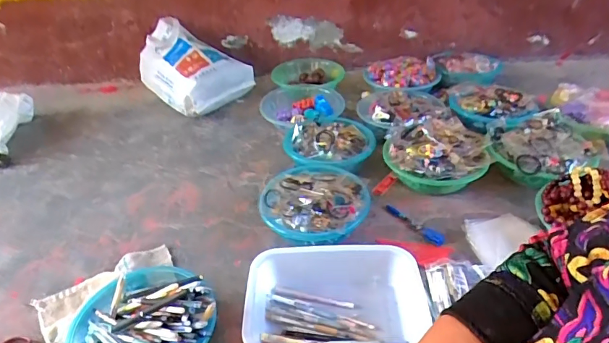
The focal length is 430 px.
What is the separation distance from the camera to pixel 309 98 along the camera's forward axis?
139.0 cm

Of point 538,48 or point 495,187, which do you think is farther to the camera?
point 538,48

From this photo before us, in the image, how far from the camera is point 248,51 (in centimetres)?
174.1

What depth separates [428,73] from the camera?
1398mm

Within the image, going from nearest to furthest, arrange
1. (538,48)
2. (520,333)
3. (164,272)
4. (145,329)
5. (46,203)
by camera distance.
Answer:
(520,333) → (145,329) → (164,272) → (46,203) → (538,48)

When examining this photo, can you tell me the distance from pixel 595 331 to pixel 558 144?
899 mm

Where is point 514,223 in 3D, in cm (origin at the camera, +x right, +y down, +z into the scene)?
(42.9, 10.6, 88.4)

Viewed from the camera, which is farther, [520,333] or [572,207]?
[572,207]

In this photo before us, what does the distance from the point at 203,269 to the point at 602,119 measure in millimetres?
1056

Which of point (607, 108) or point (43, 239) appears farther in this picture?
point (607, 108)

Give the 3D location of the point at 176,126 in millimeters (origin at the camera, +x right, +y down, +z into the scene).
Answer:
(-409, -142, 1387)

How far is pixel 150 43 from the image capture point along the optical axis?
159.2 centimetres

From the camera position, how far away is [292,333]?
0.729 m

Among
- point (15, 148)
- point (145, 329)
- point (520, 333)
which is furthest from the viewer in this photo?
point (15, 148)

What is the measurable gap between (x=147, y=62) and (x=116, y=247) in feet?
2.751

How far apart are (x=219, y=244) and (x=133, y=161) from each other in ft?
1.490

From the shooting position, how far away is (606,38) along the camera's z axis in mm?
1607

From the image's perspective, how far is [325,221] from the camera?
842mm

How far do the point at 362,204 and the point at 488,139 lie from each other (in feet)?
1.339

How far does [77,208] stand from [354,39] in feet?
3.921

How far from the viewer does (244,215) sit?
1.002 m

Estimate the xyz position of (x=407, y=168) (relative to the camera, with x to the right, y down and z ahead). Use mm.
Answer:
(232, -7, 974)

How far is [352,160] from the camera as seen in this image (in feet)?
3.407
